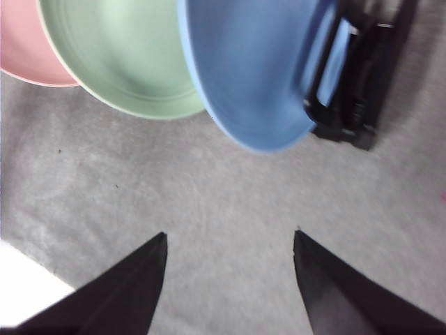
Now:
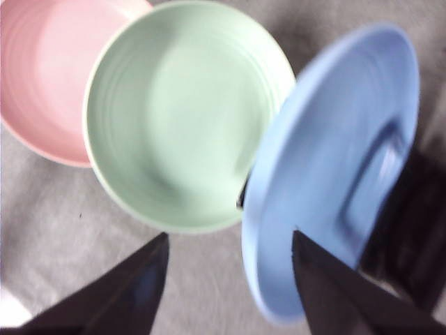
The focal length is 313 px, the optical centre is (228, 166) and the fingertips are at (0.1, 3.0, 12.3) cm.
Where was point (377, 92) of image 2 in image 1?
out of view
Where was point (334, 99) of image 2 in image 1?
out of view
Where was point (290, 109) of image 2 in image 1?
out of view
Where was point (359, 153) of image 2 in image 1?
[305, 18]
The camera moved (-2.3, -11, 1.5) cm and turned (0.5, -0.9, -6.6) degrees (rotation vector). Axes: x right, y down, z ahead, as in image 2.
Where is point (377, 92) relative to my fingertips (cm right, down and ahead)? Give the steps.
In image 1: out of view, so can't triangulate
Depth by eye: about 21.8 cm
Right of the camera = (x - centre x) * depth / focal length = (377 - 228) * 21.8 / 313 = 10.4 cm
Down from the camera = (y - centre y) * depth / focal length = (92 - 166) * 21.8 / 313 = -5.2 cm
Offset = (right, down, depth) - fingertips = (10.4, -5.2, 21.8) - (0.1, 3.0, 12.3) = (10.3, -8.2, 9.5) cm
Between the fingers? no
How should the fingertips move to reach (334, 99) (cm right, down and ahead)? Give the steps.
In image 1: out of view, so can't triangulate
Depth by eye: about 18.9 cm
Right of the camera = (x - centre x) * depth / focal length = (334 - 228) * 18.9 / 313 = 6.4 cm
Down from the camera = (y - centre y) * depth / focal length = (99 - 166) * 18.9 / 313 = -4.0 cm
Offset = (right, down, depth) - fingertips = (6.4, -4.0, 18.9) - (0.1, 3.0, 12.3) = (6.3, -7.0, 6.6) cm
Between the fingers? no
